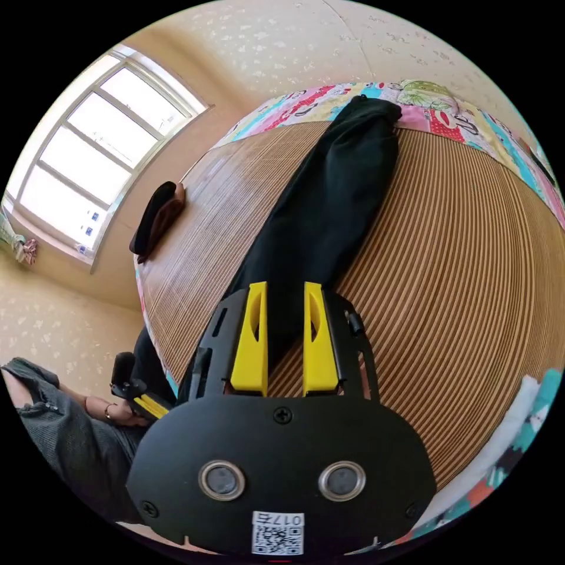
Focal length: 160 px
Are the camera and the spot at pixel <239, 199> separated by more than 8 in?
yes
Estimate the distance that separates the spot at pixel <379, 352> and the spot at pixel <239, 199>. Use inches.
approximately 16 in
How far back from the lens is the spot at pixel <209, 207>, in inches?
approximately 17 in
The spot at pixel <289, 161> vs the spot at pixel <396, 227>: is the first one farther from the camera?
yes
Find out if the spot at pixel <329, 189> is farther than 21 in from the camera
no
